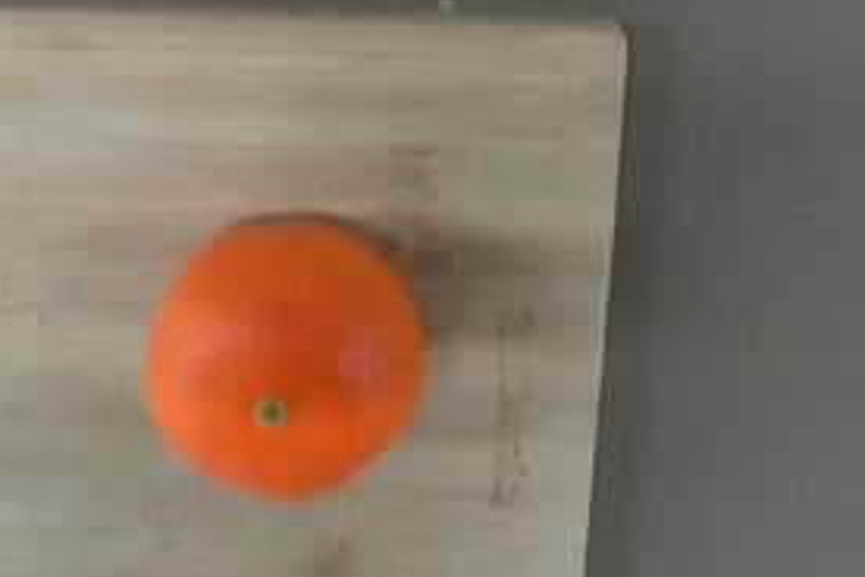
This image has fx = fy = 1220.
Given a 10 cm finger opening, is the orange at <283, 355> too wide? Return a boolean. False
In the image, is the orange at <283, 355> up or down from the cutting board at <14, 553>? Up.
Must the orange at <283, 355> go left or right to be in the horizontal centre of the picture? Right.
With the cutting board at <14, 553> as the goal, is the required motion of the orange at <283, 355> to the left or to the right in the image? Left.
